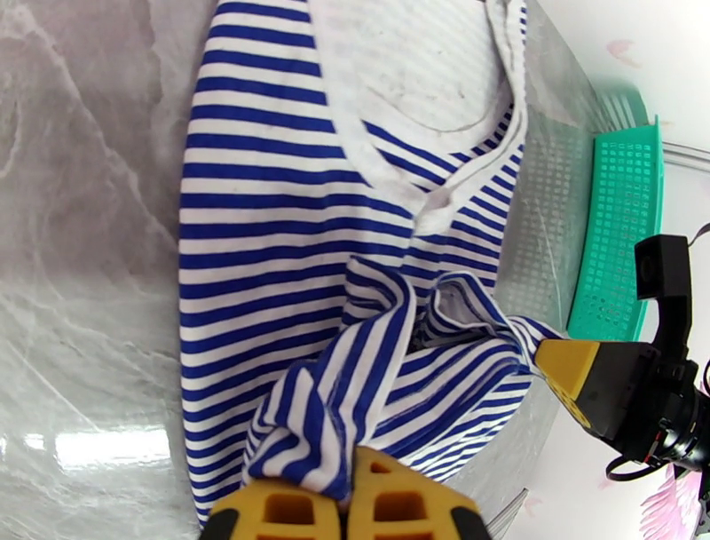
**Depth to the point at (543, 99), please. No need to be exact. Tell me briefly.**
The distance between the lens and the point at (543, 99) is 10in.

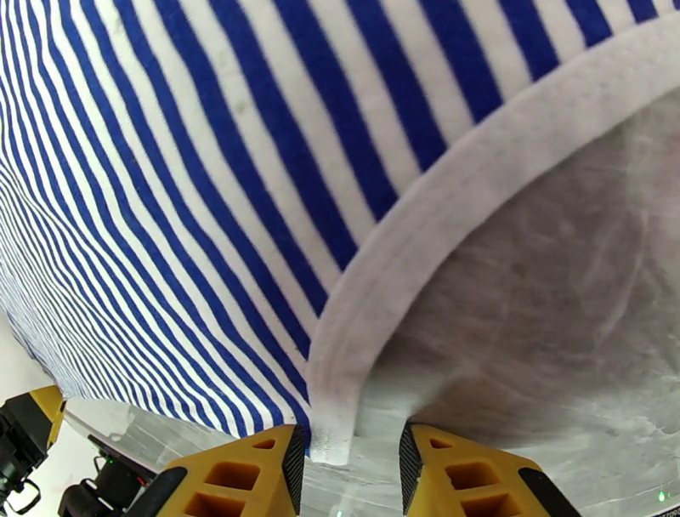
**Depth to the point at (81, 181), please. No need to be exact. Tell me briefly.**
The distance between the lens and the point at (81, 181) is 3in.

